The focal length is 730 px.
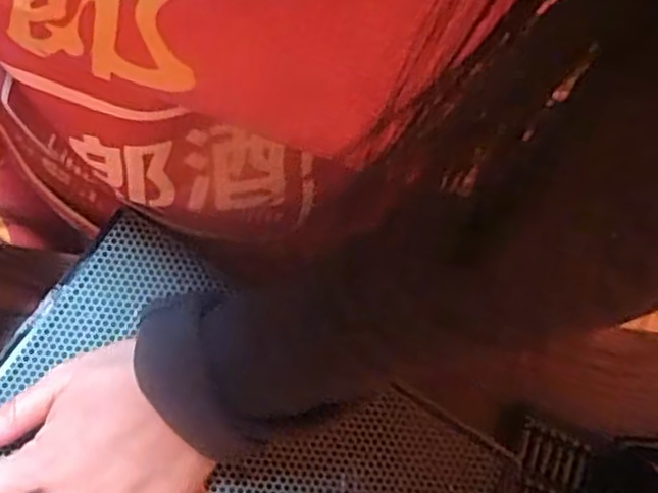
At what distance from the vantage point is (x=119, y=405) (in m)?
0.296

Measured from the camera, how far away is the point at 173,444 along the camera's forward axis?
0.981ft

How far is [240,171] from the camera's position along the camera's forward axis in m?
0.336

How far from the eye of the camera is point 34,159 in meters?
0.406

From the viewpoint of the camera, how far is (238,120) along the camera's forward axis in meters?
0.240

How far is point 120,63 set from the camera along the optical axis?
22.6 centimetres

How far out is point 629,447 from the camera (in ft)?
1.579

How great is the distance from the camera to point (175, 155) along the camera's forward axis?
1.031 feet

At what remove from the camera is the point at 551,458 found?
476mm
